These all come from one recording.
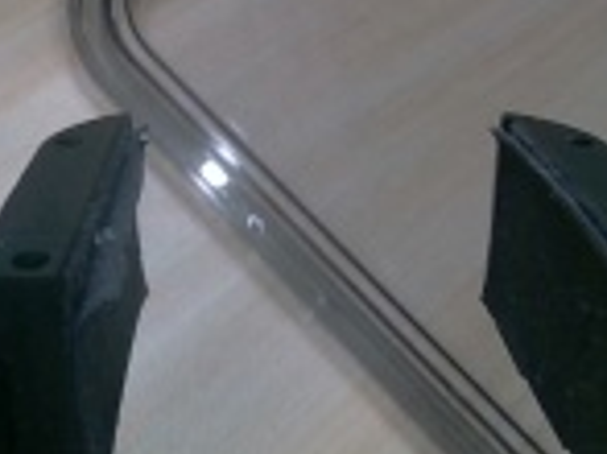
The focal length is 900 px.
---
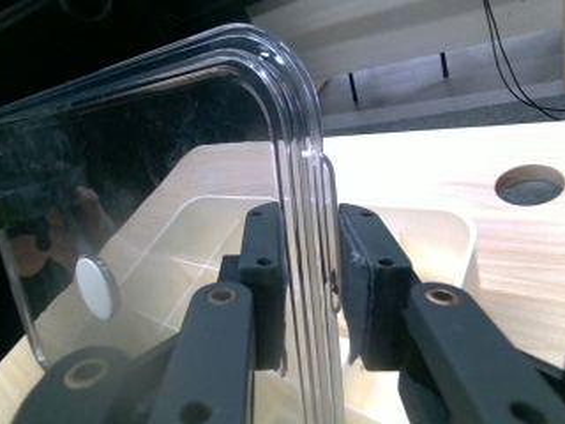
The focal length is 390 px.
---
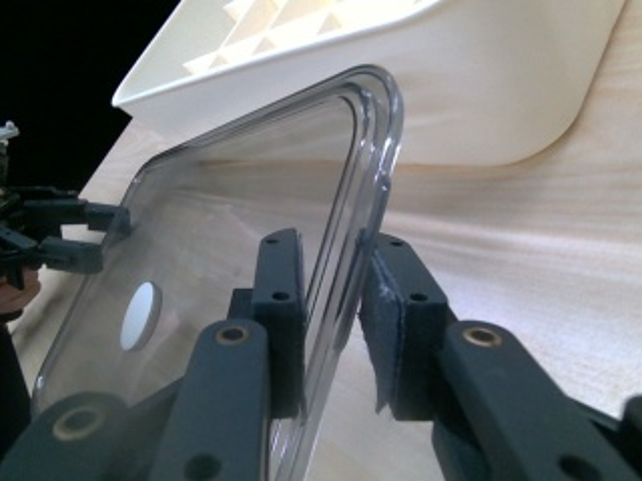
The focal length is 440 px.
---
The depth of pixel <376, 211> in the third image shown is 10.1 cm.
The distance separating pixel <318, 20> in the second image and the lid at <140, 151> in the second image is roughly 154.5 cm.
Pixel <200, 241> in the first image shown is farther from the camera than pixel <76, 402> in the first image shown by 9.6 cm.
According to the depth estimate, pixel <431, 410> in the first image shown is 17.1 cm from the camera.
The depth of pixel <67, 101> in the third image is 99.8 cm.
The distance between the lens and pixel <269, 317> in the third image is 7.6 cm.
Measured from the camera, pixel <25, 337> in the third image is 40.5 cm away.
